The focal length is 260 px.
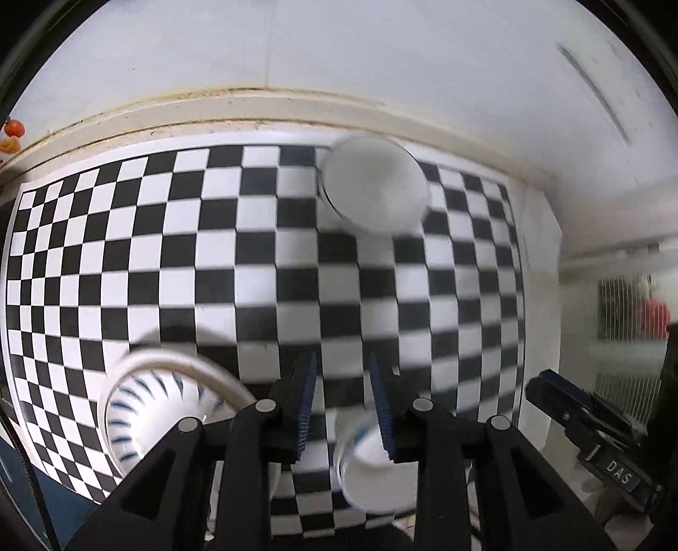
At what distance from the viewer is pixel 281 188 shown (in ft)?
0.864

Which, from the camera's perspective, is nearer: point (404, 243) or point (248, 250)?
point (248, 250)

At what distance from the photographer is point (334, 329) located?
0.264m

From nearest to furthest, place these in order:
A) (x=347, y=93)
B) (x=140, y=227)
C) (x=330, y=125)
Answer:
1. (x=140, y=227)
2. (x=347, y=93)
3. (x=330, y=125)

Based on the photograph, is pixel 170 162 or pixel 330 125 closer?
pixel 170 162

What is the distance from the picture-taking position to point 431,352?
11.42 inches

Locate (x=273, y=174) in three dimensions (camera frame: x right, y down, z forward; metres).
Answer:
(-0.075, -0.126, 0.263)

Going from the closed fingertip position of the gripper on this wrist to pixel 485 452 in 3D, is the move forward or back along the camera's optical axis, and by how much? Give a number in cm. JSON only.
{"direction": "back", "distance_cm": 7.6}

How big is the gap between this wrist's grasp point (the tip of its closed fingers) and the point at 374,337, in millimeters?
149

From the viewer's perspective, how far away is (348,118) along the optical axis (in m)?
0.284

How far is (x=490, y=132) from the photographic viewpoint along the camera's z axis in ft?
0.974

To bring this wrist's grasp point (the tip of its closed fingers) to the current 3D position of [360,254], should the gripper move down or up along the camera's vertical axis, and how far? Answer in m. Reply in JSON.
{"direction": "up", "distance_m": 0.071}

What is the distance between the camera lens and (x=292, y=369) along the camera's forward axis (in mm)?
249

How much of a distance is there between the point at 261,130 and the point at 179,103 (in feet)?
0.391

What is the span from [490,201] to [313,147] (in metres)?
0.278

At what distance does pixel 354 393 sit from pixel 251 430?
8.43 inches

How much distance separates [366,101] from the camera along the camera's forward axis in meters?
0.262

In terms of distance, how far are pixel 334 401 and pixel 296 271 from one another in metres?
0.141

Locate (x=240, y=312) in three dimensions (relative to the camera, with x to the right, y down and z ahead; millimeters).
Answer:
(-98, 24, 242)

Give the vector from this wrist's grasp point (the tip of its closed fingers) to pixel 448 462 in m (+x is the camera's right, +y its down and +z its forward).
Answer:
(0.027, 0.009, -0.080)

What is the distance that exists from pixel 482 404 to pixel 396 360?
16.8 centimetres

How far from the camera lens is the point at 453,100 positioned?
248 mm

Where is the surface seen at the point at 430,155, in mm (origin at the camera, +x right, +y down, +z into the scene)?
(127, -189, 321)

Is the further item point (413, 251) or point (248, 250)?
point (413, 251)

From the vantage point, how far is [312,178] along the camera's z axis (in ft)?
0.896

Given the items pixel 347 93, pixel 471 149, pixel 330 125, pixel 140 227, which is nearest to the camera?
pixel 140 227

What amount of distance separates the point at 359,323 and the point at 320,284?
0.057 meters
